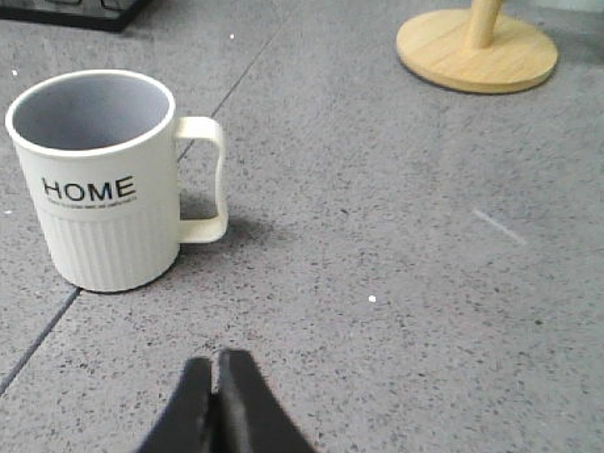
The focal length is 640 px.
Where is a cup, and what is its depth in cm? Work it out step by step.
Location: (95, 134)
Edges: (94, 70), (163, 271)
Apparent size = sqrt((163 - 94)^2 + (271 - 70)^2) = 213 px
True size ≈ 11.5 cm
Distance from the camera = focal length * true size / apparent size = 640 * 11.5 / 213 = 34.6 cm
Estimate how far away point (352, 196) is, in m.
0.415
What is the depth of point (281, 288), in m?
0.356
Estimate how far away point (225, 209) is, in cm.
36.2
